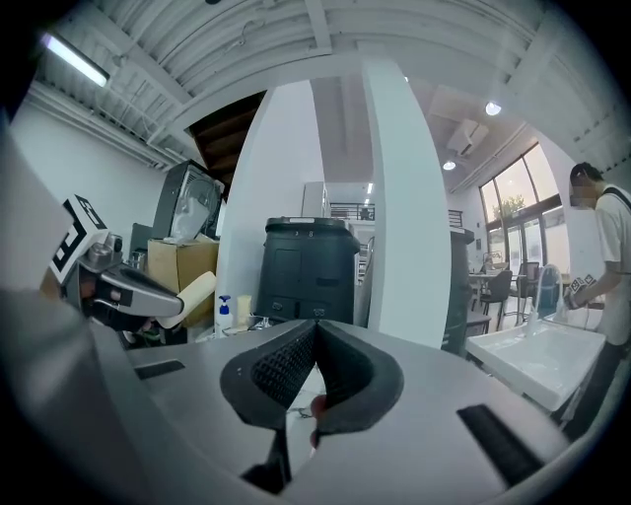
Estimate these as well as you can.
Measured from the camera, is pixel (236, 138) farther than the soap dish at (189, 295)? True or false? true
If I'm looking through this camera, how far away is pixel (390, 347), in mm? around 66 mm
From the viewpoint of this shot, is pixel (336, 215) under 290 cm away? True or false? false
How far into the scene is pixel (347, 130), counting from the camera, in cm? around 361.0 cm
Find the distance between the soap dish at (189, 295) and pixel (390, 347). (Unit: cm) around 22.5 cm
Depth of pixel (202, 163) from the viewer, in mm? around 1857 mm
